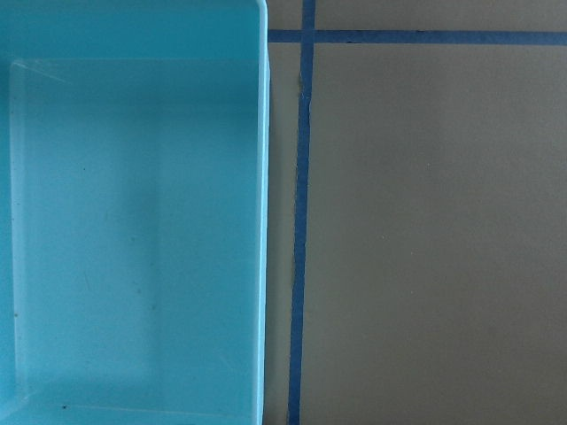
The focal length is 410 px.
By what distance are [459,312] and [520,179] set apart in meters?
0.121

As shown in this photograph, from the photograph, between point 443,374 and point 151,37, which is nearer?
point 151,37

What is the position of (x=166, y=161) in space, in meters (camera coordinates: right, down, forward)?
(-0.099, -0.042, 0.346)

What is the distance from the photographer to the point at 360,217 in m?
0.343

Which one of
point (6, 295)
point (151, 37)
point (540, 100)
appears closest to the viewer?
point (151, 37)

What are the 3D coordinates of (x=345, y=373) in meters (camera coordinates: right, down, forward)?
(0.052, 0.139, 0.352)

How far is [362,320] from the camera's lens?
34.8 centimetres

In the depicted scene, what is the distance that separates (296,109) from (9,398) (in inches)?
14.04

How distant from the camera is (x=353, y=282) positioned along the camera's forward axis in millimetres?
347

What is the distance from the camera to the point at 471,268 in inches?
13.37

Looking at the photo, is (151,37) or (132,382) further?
(132,382)

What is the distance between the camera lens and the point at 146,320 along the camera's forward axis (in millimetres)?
357

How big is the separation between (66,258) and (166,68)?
186 millimetres

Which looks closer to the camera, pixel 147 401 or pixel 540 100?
pixel 540 100

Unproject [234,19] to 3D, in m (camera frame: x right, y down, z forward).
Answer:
(-0.033, -0.127, 0.272)

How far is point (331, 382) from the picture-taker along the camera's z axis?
1.160 ft

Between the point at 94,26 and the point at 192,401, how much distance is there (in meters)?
0.311

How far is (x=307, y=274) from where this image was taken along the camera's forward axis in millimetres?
349

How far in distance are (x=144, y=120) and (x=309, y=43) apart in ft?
0.497

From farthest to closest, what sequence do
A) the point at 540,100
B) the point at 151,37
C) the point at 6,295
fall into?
the point at 6,295, the point at 540,100, the point at 151,37

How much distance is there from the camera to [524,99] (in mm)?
328

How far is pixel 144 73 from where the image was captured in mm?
343

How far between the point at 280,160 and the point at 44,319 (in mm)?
251
